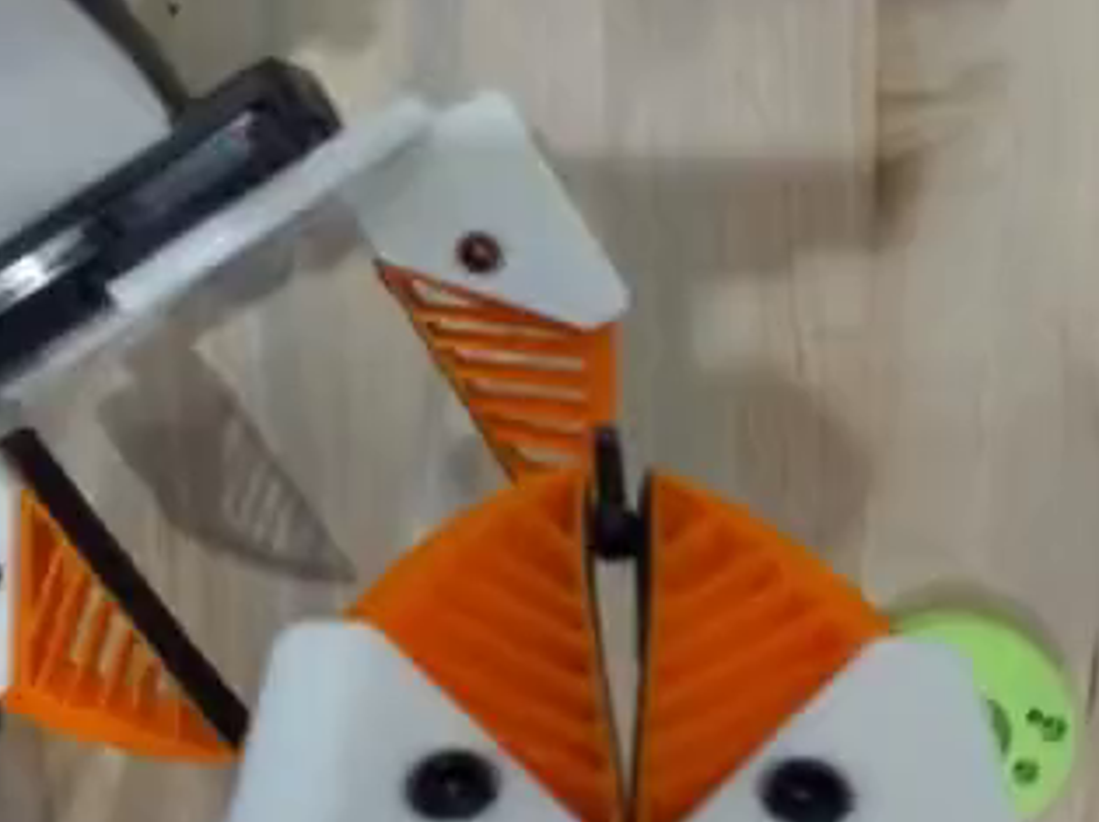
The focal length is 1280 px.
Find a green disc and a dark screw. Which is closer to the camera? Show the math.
Green disc: at (1013, 666), depth ~ 45.9 cm
Dark screw: at (453, 778), depth ~ 14.3 cm
Comparison: 14.3 < 45.9
Answer: dark screw
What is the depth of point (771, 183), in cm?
44.0
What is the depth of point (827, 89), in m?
0.434
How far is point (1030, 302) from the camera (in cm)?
45.2
